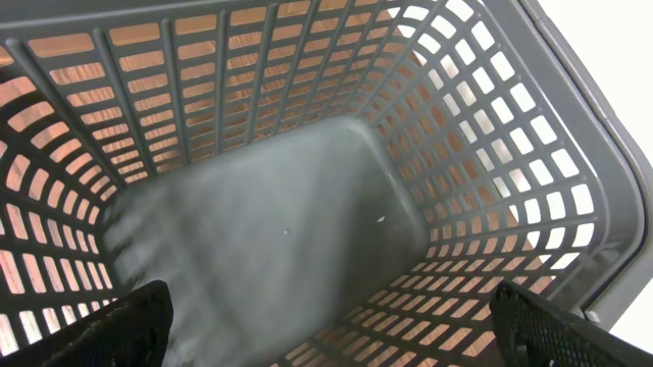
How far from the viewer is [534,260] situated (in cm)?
28.7

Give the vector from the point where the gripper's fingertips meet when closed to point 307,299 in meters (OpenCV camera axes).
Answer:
(-0.024, 0.101, 0.293)

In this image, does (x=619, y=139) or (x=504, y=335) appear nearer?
(x=504, y=335)

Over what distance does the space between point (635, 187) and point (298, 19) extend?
29.3 cm

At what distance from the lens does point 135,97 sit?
251 mm

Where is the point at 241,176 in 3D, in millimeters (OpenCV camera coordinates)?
(-107, -9, 407)

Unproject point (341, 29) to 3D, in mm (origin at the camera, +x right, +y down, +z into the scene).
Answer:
(12, -144, 306)

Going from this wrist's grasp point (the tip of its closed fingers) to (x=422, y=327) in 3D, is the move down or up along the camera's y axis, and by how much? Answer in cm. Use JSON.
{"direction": "down", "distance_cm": 8.6}

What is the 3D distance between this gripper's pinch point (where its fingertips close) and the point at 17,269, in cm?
20.6

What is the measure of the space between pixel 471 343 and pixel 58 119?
0.323m

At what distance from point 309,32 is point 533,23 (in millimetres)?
194

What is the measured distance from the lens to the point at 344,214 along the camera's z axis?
0.437 metres

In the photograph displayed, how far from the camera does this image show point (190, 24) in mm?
220

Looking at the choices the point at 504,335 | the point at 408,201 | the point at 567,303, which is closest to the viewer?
the point at 504,335

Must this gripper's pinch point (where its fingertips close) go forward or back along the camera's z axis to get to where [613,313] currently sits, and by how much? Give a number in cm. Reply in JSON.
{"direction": "forward", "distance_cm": 10.4}

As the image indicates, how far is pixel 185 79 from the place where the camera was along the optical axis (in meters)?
0.261

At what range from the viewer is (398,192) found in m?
0.473

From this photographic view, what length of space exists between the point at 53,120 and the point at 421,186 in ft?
1.286

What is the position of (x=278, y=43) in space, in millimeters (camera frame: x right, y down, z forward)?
(-43, -120, 280)

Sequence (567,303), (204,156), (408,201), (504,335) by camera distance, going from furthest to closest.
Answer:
(408,201)
(204,156)
(567,303)
(504,335)

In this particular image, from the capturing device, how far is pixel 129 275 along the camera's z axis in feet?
1.092

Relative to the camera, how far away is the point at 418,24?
0.353m

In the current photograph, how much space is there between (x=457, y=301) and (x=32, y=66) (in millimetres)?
347

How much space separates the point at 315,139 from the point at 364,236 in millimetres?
147

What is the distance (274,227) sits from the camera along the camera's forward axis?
402 millimetres

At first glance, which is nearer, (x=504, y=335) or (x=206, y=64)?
(x=504, y=335)

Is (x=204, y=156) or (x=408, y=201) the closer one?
(x=204, y=156)
